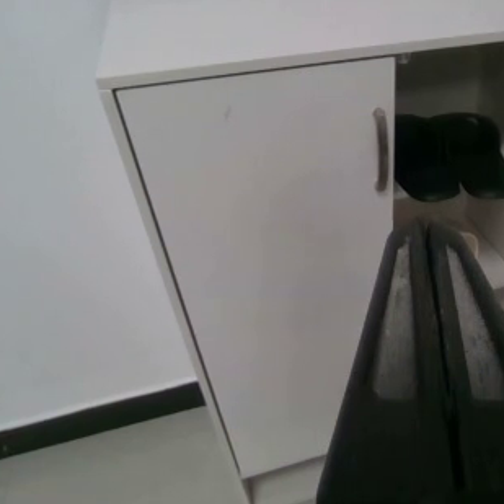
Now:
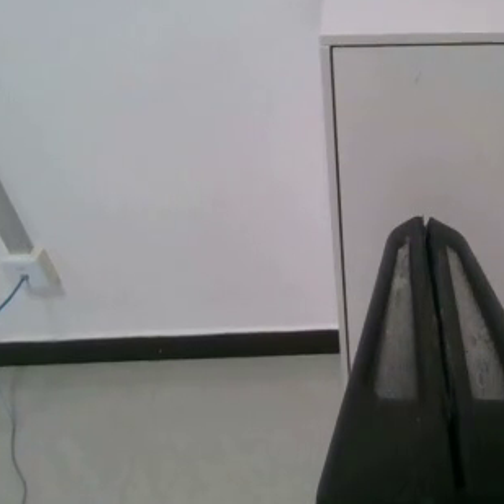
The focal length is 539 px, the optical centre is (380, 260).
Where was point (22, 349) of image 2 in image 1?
out of view
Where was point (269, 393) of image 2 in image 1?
[147, 465]
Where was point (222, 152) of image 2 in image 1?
[31, 212]
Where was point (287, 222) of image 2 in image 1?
[130, 276]
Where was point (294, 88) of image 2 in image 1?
[103, 130]
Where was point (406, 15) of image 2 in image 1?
[203, 42]
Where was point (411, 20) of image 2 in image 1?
[208, 48]
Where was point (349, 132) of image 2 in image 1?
[159, 183]
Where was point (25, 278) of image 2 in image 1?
out of view
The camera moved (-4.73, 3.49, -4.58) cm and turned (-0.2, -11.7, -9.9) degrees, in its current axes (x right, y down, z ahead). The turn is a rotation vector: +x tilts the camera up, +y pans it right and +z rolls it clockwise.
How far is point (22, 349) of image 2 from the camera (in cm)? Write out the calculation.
Same point in image 1: out of view, so can't triangulate
Depth ≈ 105.7 cm
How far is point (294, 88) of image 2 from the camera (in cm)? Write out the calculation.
Same point in image 1: (103, 130)
Lens distortion: small
With the camera's turn undone = (103, 130) rotated by (0.2, 11.7, 9.9) degrees = (254, 104)
Disparity in x = 254 - 294 = -40 px
Pixels from centre = 254 - 380 = -126 px
Depth = (focal length · move right - pixels from centre · move ahead) / disparity = (539 · (-4.73) - (-126) · (-4.58)) / (-40) = (-2549.47 - 577.08) / (-40) = -3126.55 / (-40) = 78.2 cm
